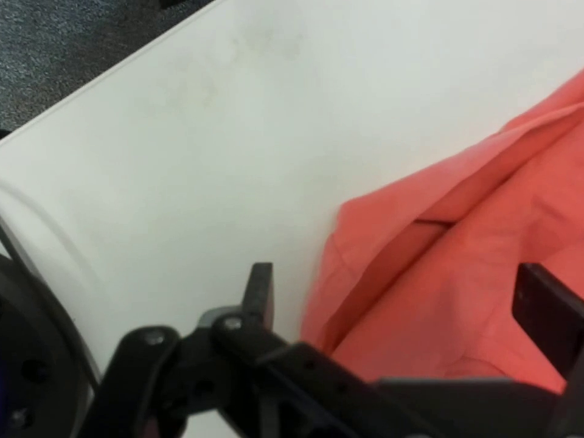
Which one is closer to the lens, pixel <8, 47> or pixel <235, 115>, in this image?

Pixel <235, 115>.

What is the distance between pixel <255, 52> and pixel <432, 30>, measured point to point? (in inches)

~3.4 inches.

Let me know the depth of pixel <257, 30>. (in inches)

~8.5 inches.

